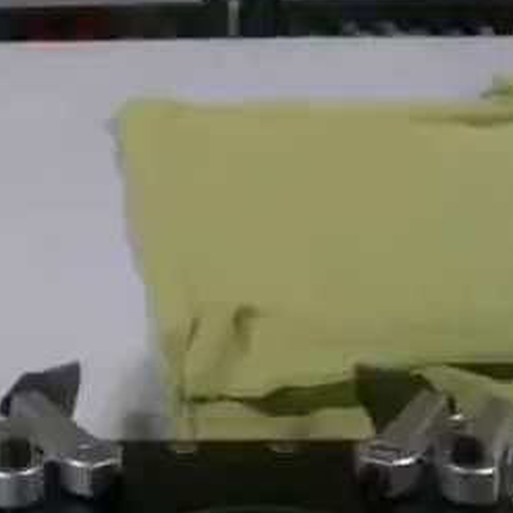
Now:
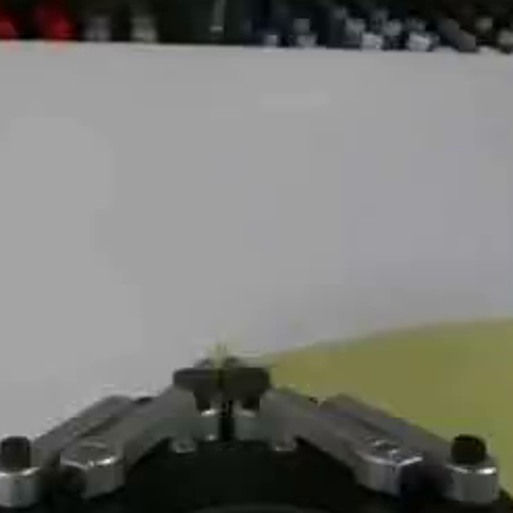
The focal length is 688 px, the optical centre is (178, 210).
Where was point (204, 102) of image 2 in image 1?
[195, 78]
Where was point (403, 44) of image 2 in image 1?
hidden
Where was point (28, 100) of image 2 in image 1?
[61, 81]
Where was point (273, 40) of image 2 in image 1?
hidden
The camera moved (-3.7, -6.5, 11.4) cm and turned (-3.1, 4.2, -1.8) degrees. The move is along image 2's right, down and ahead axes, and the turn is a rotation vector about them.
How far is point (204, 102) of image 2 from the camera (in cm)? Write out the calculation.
In image 1: (195, 78)
Lens distortion: small
With the camera's turn undone = (195, 78) rotated by (3.1, -4.2, 1.8) degrees = (149, 39)
Disparity in y = 39 − 102 = -63 px
Pixels from centre = 39 − 210 = -171 px
Depth = (focal length × move down − pixels from centre × move ahead) / disparity = (688 × (-6.5) − (-171) × 11.4) / (-63) = (-4472 − (-1949.4)) / (-63) = -2522.6 / (-63) = 40.0 cm
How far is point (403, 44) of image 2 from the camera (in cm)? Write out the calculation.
In image 1: hidden, so can't triangulate
Depth ≈ 109.6 cm
